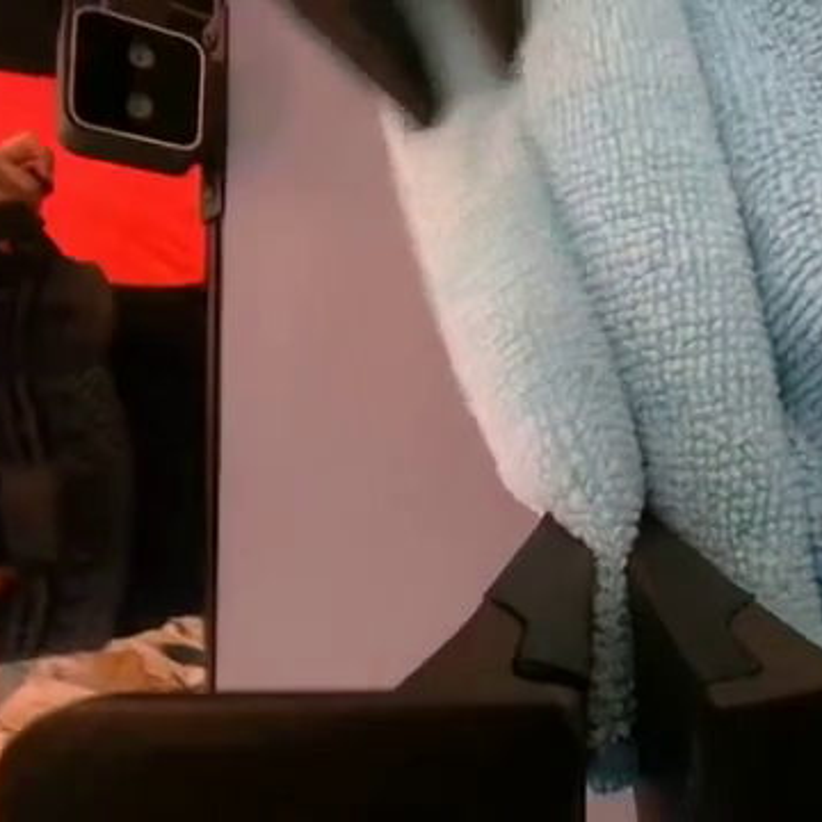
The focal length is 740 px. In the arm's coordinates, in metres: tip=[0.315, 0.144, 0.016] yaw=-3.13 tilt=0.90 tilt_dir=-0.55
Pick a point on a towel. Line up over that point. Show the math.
Towel: pixel (587, 466)
Spot straight below the gripper: (665, 533)
Gap right in the image ≈ 0.010 m (measured in the arm's xy plane; from this camera angle, the point appears left of the landing spot)
Gap up in the image ≈ 0.010 m
Image right, in the arm's axes = (cos(yaw), sin(yaw)) = (cos(-3.13), sin(-3.13)) = (-1.000, -0.012)
Image up, in the arm's axes = (-sin(yaw), cos(yaw)) = (0.012, -1.000)
Move = gap right * image right + gap up * image up = 0.010 * (-1.000, -0.012) + 0.010 * (0.012, -1.000) = (-0.010, -0.010) m
Target = tip + move = (0.315, 0.144) + (-0.010, -0.010) = (0.305, 0.134) m
Distance to move = sqrt((-0.010)^2 + (-0.010)^2) = 0.014 m
Lined up to begin with (within 0.02 m)? 0.014 < 0.02, so yes
